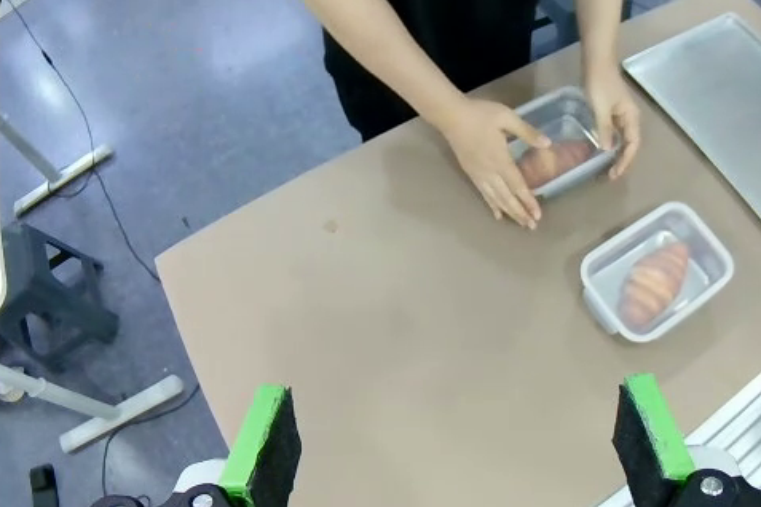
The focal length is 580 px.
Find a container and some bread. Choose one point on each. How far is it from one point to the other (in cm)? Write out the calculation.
Container: at (608, 265), depth ≈ 76.2 cm
Bread: at (654, 282), depth ≈ 71.7 cm
Offset in the image plane ≈ 5.5 cm
Depth offset = 76.2 − 71.7 = 4.5 cm
Distance = √(offset in the image plane² + depth offset²) = √(5.5² + 4.5²) = 7.1 cm
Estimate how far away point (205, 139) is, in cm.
196.2
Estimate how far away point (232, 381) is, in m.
0.704
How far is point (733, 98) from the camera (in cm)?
89.9
